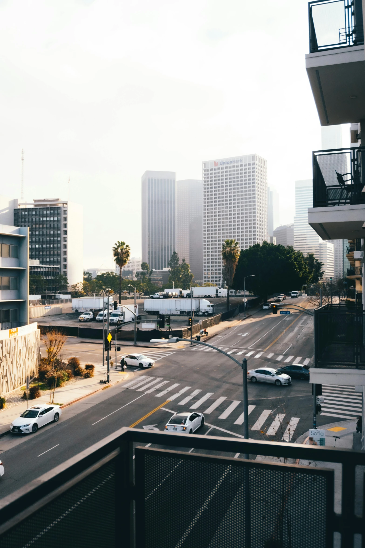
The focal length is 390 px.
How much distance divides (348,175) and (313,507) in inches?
416

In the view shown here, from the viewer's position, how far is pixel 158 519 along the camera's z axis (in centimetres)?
312

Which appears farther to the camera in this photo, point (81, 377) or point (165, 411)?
point (81, 377)

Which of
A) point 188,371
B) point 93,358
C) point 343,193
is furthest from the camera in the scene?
point 93,358

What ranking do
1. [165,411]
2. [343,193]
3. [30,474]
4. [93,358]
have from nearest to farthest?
[343,193], [30,474], [165,411], [93,358]

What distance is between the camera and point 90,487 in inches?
111

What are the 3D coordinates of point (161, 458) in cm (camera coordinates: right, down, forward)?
(-17, 144, 308)

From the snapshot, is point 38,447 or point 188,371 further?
point 188,371

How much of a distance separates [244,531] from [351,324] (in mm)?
9599

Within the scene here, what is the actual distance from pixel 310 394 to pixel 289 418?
784 centimetres

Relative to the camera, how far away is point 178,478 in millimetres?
3074

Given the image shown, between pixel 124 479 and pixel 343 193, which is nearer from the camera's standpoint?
pixel 124 479

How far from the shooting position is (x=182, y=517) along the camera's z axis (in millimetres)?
3090

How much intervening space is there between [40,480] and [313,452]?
5.82 feet

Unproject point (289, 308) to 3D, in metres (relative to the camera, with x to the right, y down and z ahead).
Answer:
(19.07, 6.17, 70.38)

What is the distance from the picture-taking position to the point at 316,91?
10.7 metres

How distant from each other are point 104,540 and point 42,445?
78.1 feet

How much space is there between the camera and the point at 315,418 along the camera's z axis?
23.9 meters

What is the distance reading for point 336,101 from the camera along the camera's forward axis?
1123 centimetres

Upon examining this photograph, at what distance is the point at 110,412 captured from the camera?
96.1ft

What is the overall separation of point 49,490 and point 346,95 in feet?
38.8

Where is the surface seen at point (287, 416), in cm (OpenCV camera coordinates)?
(731, 993, 2752)

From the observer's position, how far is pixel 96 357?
5191 centimetres
